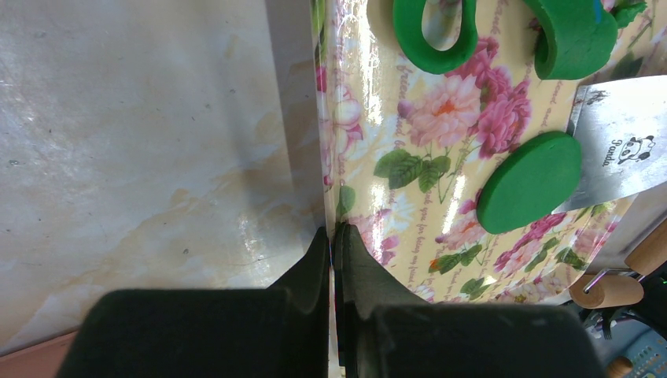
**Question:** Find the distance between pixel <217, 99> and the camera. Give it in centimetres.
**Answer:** 9.6 cm

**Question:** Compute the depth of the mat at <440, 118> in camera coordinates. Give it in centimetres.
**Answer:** 12.7 cm

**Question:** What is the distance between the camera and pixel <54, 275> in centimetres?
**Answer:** 11.0 cm

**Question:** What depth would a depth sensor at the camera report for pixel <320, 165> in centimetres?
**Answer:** 12.5 cm

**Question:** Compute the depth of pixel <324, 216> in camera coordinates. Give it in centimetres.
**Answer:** 14.2 cm

